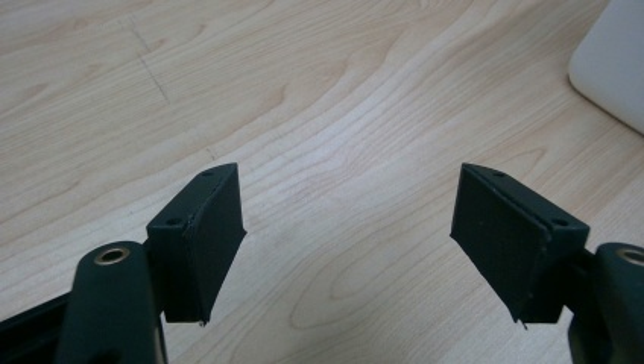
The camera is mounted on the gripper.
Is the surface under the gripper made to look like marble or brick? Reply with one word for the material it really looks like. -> Wood
Which sits closer to the camera, the point at (363,102) or the point at (571,243), in this frame? -> The point at (571,243) is in front.
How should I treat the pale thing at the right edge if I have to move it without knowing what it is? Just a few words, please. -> Gently, after getting a fuller view
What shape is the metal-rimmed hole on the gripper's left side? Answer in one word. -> Round
